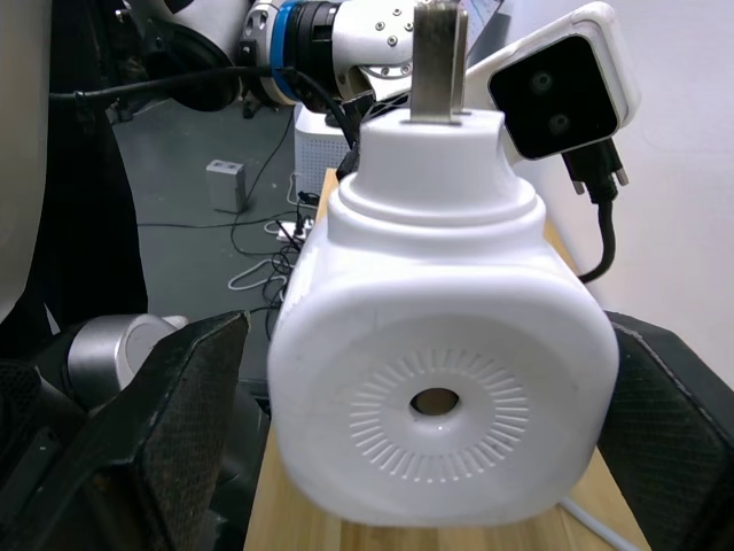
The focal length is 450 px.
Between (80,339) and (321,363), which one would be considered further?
(80,339)

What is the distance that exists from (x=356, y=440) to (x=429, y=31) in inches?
2.63

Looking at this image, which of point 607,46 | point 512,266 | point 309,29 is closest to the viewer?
point 512,266

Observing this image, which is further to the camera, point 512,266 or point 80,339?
point 80,339

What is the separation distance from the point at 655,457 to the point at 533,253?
3.6 cm

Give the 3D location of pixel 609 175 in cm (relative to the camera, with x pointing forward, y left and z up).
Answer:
(17.4, -9.6, 4.1)

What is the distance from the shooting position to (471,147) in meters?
0.065

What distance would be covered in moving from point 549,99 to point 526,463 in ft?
0.414

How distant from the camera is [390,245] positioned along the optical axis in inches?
2.70

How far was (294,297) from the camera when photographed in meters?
0.072

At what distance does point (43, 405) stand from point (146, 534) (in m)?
0.251

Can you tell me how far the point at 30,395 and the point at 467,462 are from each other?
0.267 meters

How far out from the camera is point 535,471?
8.1 centimetres

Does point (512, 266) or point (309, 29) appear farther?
point (309, 29)

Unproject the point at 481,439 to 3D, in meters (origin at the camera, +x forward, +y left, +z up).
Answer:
(0.080, -0.020, -0.029)

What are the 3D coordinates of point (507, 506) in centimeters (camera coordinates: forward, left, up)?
(8.6, -2.7, -4.4)

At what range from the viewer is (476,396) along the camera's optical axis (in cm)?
7.6

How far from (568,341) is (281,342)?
0.045m

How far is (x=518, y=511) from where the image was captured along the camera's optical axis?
0.283 feet

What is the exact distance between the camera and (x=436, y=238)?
0.066 meters

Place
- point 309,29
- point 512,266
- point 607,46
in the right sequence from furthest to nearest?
point 309,29 → point 607,46 → point 512,266

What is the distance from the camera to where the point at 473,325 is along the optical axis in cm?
6.7

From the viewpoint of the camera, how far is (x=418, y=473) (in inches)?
3.27
